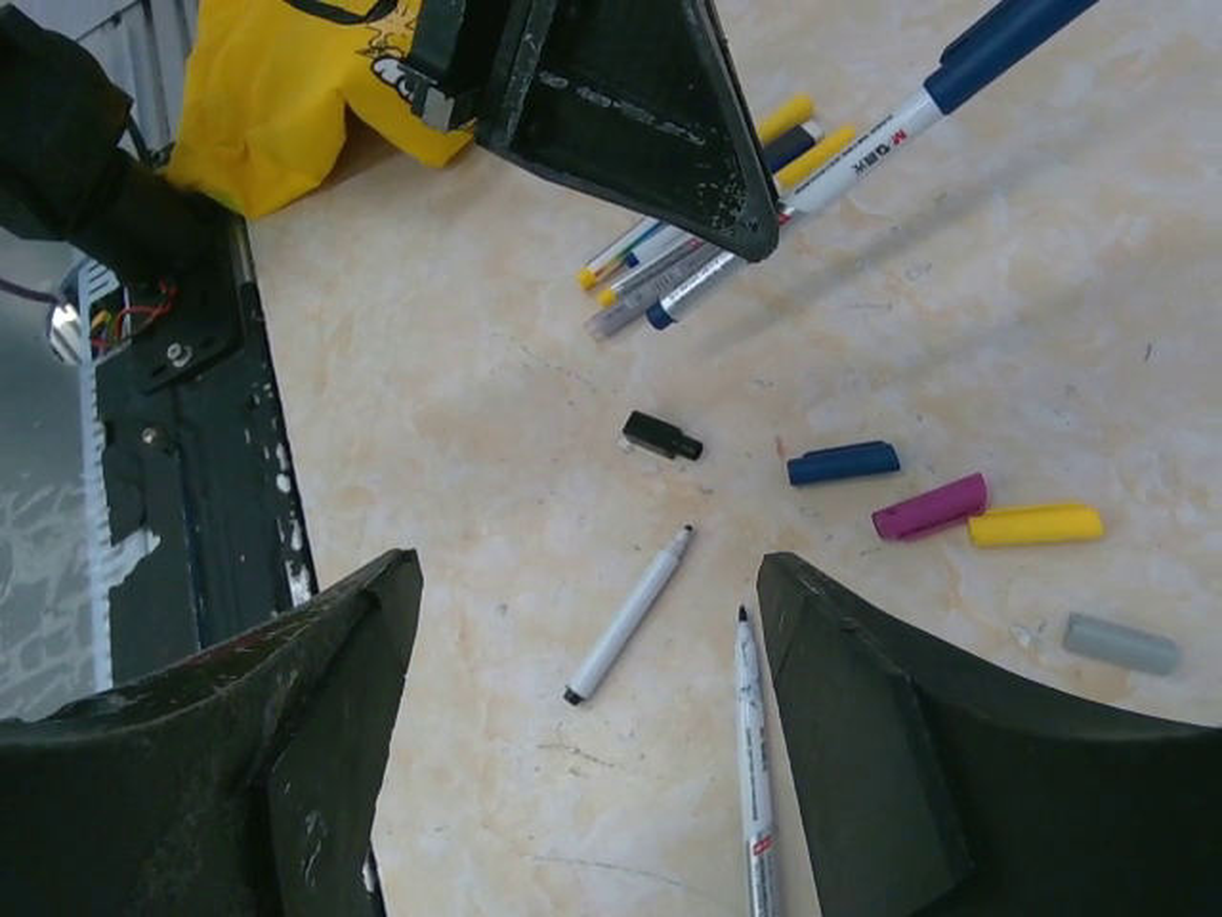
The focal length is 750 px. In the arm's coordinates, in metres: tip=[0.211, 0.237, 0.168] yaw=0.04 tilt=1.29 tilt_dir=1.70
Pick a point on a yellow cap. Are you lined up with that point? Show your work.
Yellow cap: at (1054, 524)
Spot straight below the gripper: (715, 673)
Offset right in the image ≈ 0.125 m
Offset up in the image ≈ 0.043 m
Image right, in the arm's axes = (cos(yaw), sin(yaw)) = (cos(0.04), sin(0.04)) = (0.999, 0.040)
Image up, in the arm's axes = (-sin(yaw), cos(yaw)) = (-0.040, 0.999)
Move = offset right × image right + offset up × image up = 0.125 × (0.999, 0.040) + 0.043 × (-0.040, 0.999) = (0.123, 0.048) m
New position = tip + move = (0.211, 0.237) + (0.123, 0.048) = (0.334, 0.285) m
Distance to move = √(0.123² + 0.048²) = 0.132 m
Lined up (within 0.02 m)? 0.132 ≥ 0.02, so no
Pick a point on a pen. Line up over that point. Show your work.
Pen: at (642, 597)
Spot straight below the gripper: (715, 673)
Offset right in the image ≈ -0.027 m
Offset up in the image ≈ 0.030 m
Image right, in the arm's axes = (cos(yaw), sin(yaw)) = (cos(0.04), sin(0.04)) = (0.999, 0.040)
Image up, in the arm's axes = (-sin(yaw), cos(yaw)) = (-0.040, 0.999)
Move = offset right × image right + offset up × image up = -0.027 × (0.999, 0.040) + 0.030 × (-0.040, 0.999) = (-0.028, 0.029) m
New position = tip + move = (0.211, 0.237) + (-0.028, 0.029) = (0.183, 0.266) m
Distance to move = √((-0.028)² + 0.029²) = 0.040 m
Lined up before the move (within 0.02 m)? 0.040 ≥ 0.02, so no
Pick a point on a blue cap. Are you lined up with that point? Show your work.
Blue cap: at (860, 459)
Spot straight below the gripper: (715, 673)
Offset right in the image ≈ 0.063 m
Offset up in the image ≈ 0.076 m
Image right, in the arm's axes = (cos(yaw), sin(yaw)) = (cos(0.04), sin(0.04)) = (0.999, 0.040)
Image up, in the arm's axes = (-sin(yaw), cos(yaw)) = (-0.040, 0.999)
Move = offset right × image right + offset up × image up = 0.063 × (0.999, 0.040) + 0.076 × (-0.040, 0.999) = (0.060, 0.078) m
New position = tip + move = (0.211, 0.237) + (0.060, 0.078) = (0.271, 0.315) m
Distance to move = √(0.060² + 0.078²) = 0.098 m
Lined up (within 0.02 m)? 0.098 ≥ 0.02, so no
